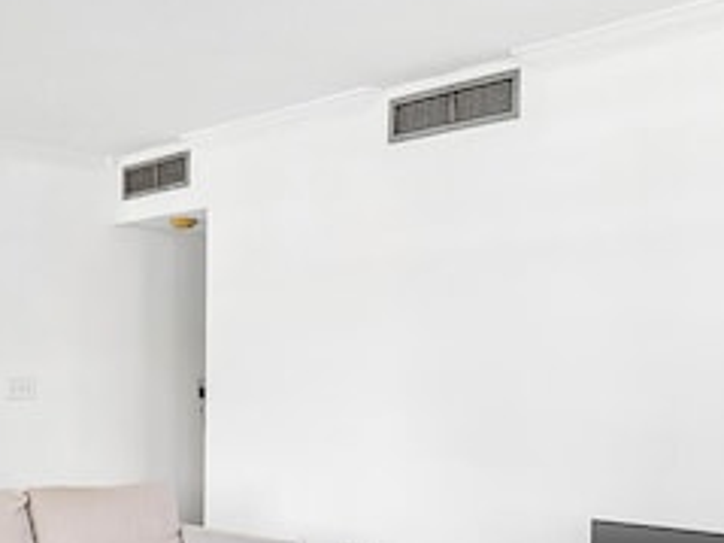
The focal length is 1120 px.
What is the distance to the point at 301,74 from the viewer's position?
4.72 meters

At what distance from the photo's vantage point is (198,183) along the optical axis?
5.90 metres

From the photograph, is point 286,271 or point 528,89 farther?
point 286,271

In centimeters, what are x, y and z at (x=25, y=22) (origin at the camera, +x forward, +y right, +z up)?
(406, -121, 88)

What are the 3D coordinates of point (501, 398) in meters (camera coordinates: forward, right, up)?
(4.38, 0.54, -0.50)

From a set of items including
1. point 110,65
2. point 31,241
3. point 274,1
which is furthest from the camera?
point 31,241

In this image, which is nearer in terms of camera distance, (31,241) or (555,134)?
(555,134)

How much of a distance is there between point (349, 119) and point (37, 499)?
86.4 inches

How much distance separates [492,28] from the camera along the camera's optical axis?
4.14m

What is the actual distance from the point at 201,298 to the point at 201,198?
42.2 inches

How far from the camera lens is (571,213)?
4242mm

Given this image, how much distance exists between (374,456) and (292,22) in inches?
74.4

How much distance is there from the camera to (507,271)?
442 centimetres

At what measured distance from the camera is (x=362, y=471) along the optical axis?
4.91 metres

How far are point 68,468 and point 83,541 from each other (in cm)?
232

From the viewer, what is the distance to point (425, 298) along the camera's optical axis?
4.72 metres

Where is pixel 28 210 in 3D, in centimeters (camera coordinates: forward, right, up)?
(609, -182, 32)

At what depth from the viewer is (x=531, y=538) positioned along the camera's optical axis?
421 cm

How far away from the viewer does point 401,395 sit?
478 cm

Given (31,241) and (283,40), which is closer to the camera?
(283,40)

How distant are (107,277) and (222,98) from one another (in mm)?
1715

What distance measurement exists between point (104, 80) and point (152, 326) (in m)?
2.09

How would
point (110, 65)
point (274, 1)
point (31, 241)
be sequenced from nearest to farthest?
point (274, 1), point (110, 65), point (31, 241)
